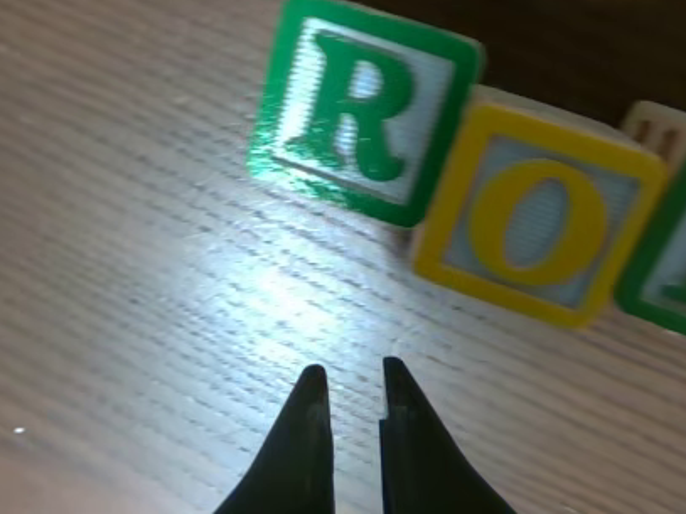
(1) Reading this photo right to left, which comes first, the yellow-framed cube located at (x=552, y=182) or the green block located at (x=371, y=73)?
Solution: the yellow-framed cube
(2) Turn the picture a full 360 degrees. Is the green block located at (x=371, y=73) now to the left or right of the yellow-framed cube located at (x=552, y=182)?
Solution: left
(3) If this photo were flipped upside down, would the green block located at (x=371, y=73) appear above the yellow-framed cube located at (x=552, y=182)?
Solution: no
